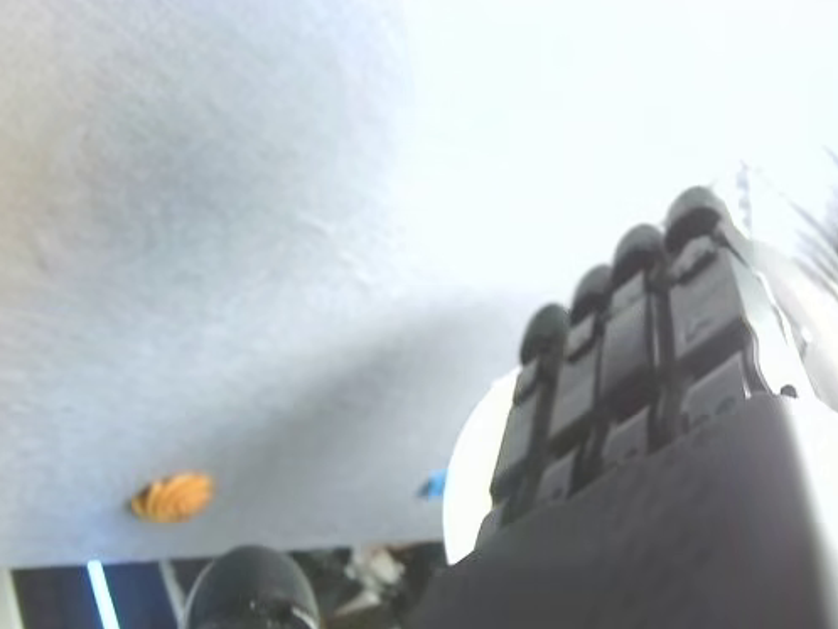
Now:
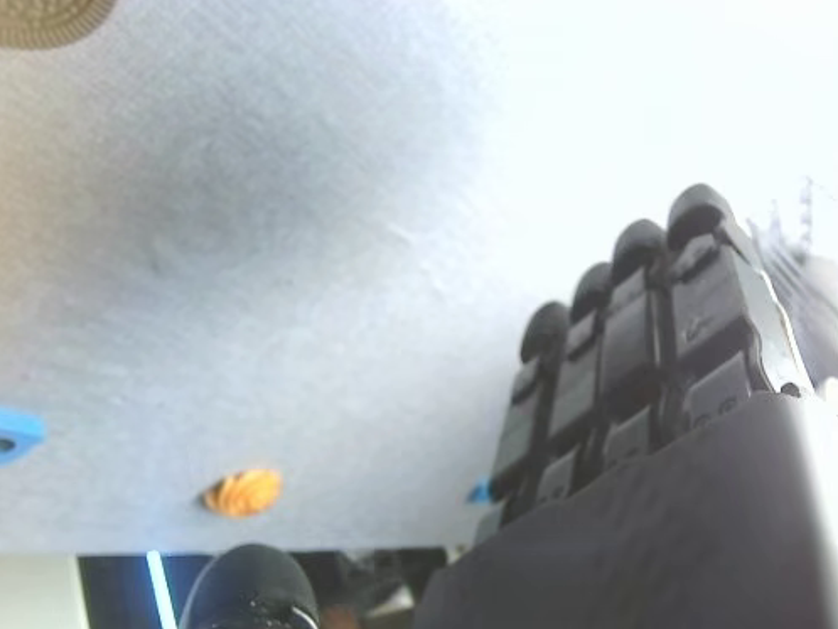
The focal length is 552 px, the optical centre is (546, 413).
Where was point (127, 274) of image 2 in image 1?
[11, 272]
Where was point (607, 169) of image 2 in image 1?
[532, 154]
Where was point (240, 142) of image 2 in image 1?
[121, 129]
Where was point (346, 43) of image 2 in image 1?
[229, 22]
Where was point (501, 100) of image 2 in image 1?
[409, 82]
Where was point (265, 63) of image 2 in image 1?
[140, 44]
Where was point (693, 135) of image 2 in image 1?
[620, 119]
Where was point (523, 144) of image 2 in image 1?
[438, 128]
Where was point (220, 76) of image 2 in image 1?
[90, 59]
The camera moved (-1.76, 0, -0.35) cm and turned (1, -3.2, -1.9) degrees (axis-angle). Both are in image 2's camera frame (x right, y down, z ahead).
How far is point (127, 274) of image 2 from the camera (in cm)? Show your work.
Same point in image 1: (11, 272)
Lens distortion: too large to triangulate
Depth ≈ 18.9 cm
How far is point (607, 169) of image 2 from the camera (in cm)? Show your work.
Same point in image 1: (532, 154)
Lens distortion: small
With the camera's turn undone = (532, 154) rotated by (-1, 3.2, 1.9) degrees = (571, 166)
Shift in x = 571 - 607 = -36 px
Pixels from centre = 571 - 546 = 25 px
Depth = (focal length * move right - pixels from centre * move ahead) / shift = (552 * (-1.76) - 25 * (-0.35)) / (-36) = (-971.52 - (-8.75)) / (-36) = -962.77 / (-36) = 26.7 cm
